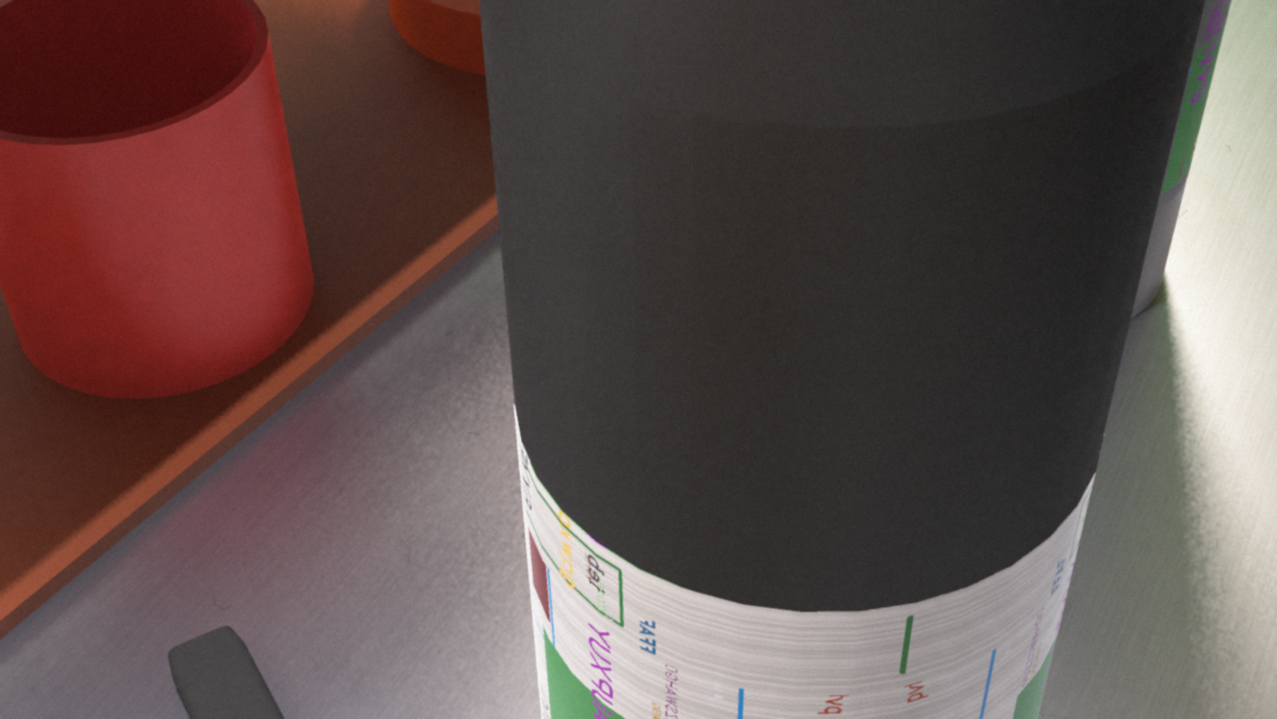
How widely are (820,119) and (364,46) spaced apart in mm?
460

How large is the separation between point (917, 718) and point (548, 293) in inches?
3.35

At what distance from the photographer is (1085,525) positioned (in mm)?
445

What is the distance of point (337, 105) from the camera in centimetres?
58.5

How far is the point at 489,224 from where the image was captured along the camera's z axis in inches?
21.13

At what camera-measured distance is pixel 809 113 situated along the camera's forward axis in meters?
0.175

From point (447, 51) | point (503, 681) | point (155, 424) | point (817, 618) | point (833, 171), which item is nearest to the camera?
point (833, 171)

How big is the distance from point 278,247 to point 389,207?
6.9 centimetres

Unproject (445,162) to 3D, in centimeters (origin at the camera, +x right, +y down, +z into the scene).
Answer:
(-6.3, -6.4, 55.9)

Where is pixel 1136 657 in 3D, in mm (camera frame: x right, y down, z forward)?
(120, 72, 414)

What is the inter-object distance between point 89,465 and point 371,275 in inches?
4.06

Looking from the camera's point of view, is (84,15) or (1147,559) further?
(84,15)

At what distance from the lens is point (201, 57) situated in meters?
0.498

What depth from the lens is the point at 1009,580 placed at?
0.770ft

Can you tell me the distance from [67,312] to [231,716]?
129 millimetres

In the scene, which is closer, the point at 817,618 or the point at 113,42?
the point at 817,618

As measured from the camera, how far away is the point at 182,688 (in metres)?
0.402

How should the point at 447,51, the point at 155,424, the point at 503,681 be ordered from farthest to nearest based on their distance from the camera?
the point at 447,51 > the point at 155,424 > the point at 503,681

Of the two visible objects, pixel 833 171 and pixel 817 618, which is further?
pixel 817 618

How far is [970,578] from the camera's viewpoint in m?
0.229

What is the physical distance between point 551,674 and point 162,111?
296 millimetres

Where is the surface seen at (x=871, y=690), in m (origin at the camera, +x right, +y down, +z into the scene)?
(0.032, 0.046, 0.239)

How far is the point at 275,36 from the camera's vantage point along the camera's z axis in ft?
2.027
